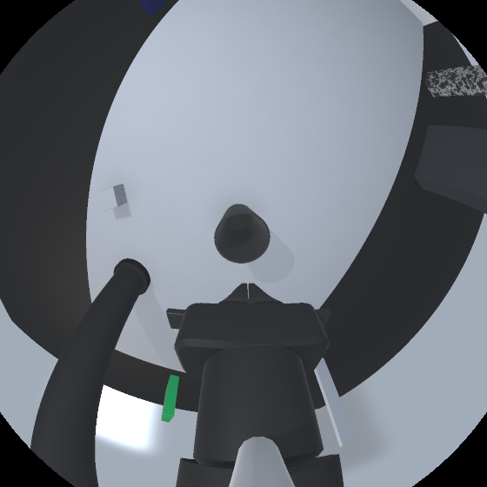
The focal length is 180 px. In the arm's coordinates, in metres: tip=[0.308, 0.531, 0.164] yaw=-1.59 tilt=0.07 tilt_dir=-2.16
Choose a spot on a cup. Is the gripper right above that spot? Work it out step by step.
Cup: pixel (241, 235)
Going straight down, the gripper lands at: (238, 227)
Offset right in the image ≈ 0.003 m
Offset up in the image ≈ -0.008 m
Image right, in the arm's axes = (cos(yaw), sin(yaw)) = (cos(-1.59), sin(-1.59)) = (-0.019, -1.000)
Image up, in the arm's axes = (-sin(yaw), cos(yaw)) = (1.000, -0.019)
Move = offset right · image right + offset up · image up = 0.003 · (-0.019, -1.000) + (-0.008) · (1.000, -0.019) = (-0.008, -0.003) m
Goal = tip + move = (0.308, 0.531) + (-0.008, -0.003) = (0.300, 0.528) m
Length of the move = √((-0.008)² + (-0.003)²) = 0.009 m
Lined up (within 0.02 m)? 0.009 < 0.02, so yes
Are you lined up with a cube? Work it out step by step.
Cube: pixel (112, 196)
Going straight down, the gripper lands at: (238, 227)
Offset right in the image ≈ -0.224 m
Offset up in the image ≈ 0.073 m
Image right, in the arm's axes = (cos(yaw), sin(yaw)) = (cos(-1.59), sin(-1.59)) = (-0.019, -1.000)
Image up, in the arm's axes = (-sin(yaw), cos(yaw)) = (1.000, -0.019)
Move = offset right · image right + offset up · image up = -0.224 · (-0.019, -1.000) + 0.073 · (1.000, -0.019) = (0.077, 0.223) m
Goal = tip + move = (0.308, 0.531) + (0.077, 0.223) = (0.385, 0.754) m
Length of the move = √(0.077² + 0.223²) = 0.236 m
Lined up (within 0.02 m)? 0.236 ≥ 0.02, so no
